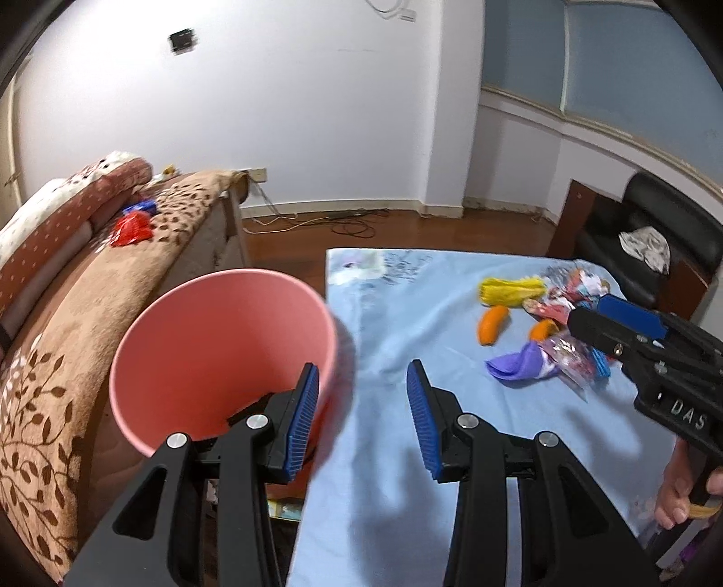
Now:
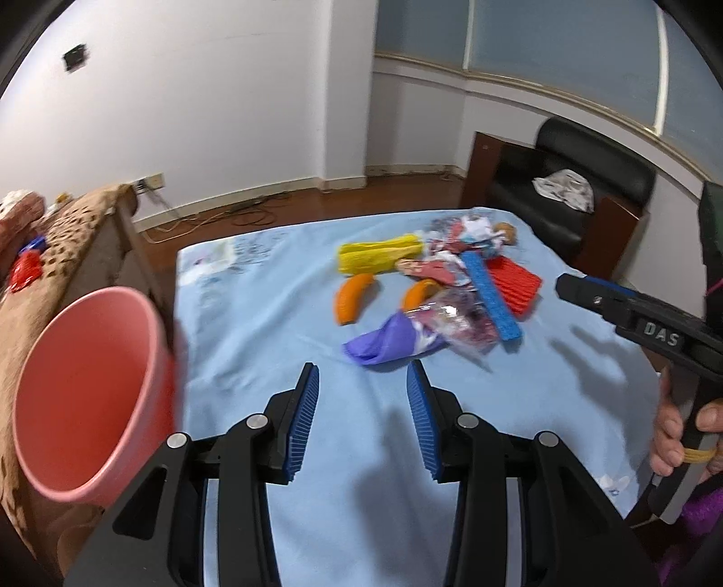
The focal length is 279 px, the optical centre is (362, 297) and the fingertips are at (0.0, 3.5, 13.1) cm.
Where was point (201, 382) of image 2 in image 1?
[369, 373]
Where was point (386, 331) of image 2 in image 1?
[524, 355]
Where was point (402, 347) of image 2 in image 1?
[533, 370]
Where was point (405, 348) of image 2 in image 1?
[534, 371]
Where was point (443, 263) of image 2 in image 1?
[562, 308]
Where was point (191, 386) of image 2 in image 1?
[360, 376]
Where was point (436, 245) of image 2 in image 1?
[556, 292]
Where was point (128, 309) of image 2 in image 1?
[291, 294]
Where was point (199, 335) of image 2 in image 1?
[363, 332]
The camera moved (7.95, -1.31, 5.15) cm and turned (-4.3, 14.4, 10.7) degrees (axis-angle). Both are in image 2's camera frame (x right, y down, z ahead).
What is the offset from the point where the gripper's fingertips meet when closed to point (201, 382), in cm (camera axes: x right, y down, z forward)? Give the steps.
In image 1: (369, 373)
Lens distortion: too large to triangulate
Depth ≈ 17.7 cm
Right of the camera ≈ -12.1 cm
Down from the camera ≈ 6.4 cm
Offset = (right, down, depth) - fingertips = (-12.1, 6.4, 17.7) - (0.0, 3.5, 13.1) = (-12.1, 2.9, 4.6) cm
Between the fingers? no
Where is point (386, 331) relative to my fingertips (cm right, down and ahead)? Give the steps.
In image 1: (524, 355)
Lens distortion: too large to triangulate
Depth ≈ 21.0 cm
Right of the camera = (x - centre x) · depth / focal length = (386 - 362) · 21.0 / 279 = 1.8 cm
Down from the camera = (y - centre y) · depth / focal length = (331 - 297) · 21.0 / 279 = 2.6 cm
Offset = (right, down, depth) - fingertips = (1.8, 2.6, 21.0) - (0.0, 3.5, 13.1) = (1.8, -0.9, 7.9) cm
Between the fingers? no
